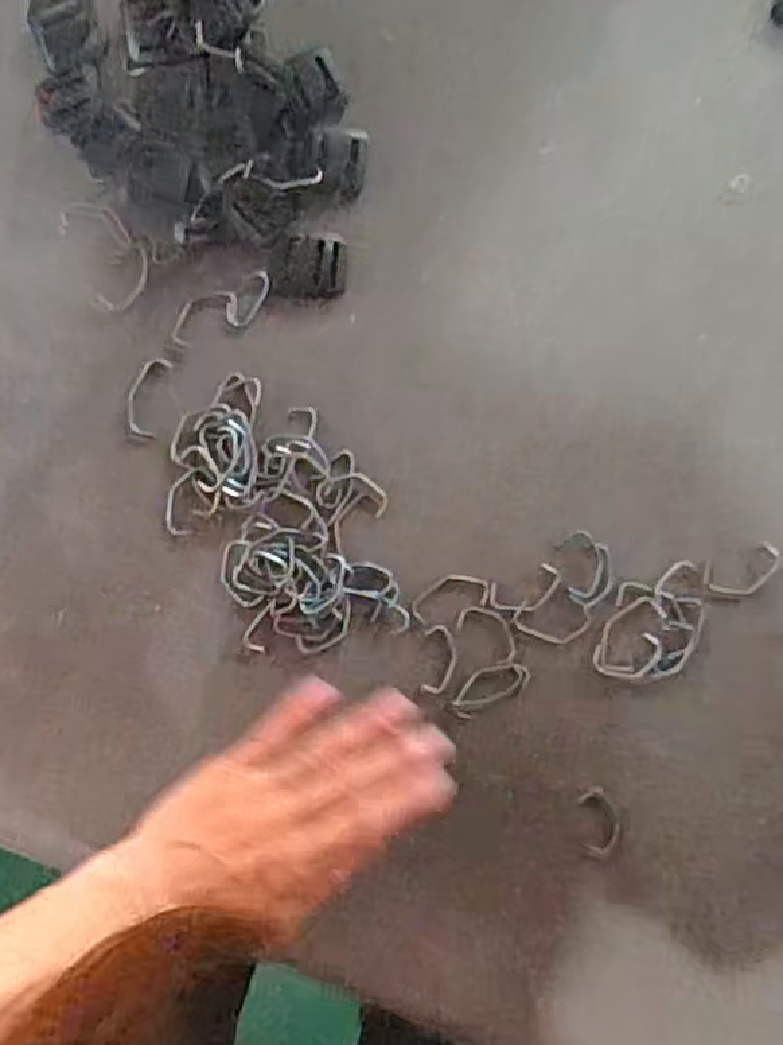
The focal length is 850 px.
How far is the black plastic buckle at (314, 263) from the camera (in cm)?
40.1
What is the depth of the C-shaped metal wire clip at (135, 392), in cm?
40.7
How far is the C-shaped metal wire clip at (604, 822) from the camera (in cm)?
41.2
